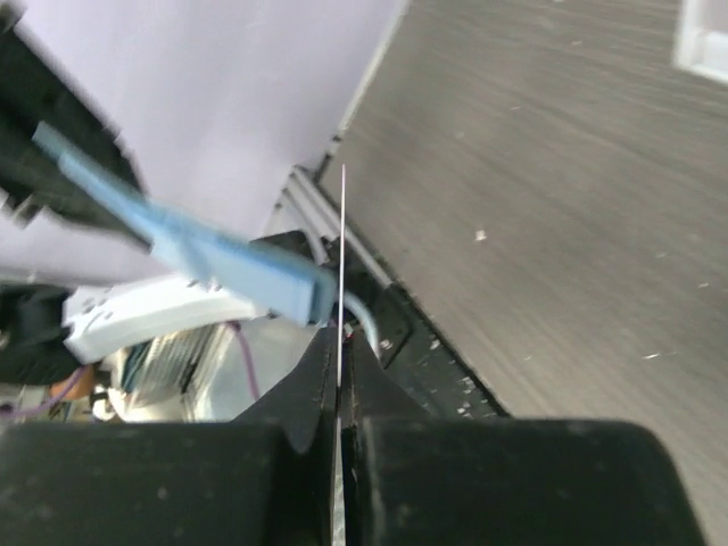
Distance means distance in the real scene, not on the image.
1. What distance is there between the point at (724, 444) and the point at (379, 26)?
66.6 cm
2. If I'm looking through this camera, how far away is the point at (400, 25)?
64.8 cm
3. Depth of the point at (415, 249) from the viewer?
55.4 cm
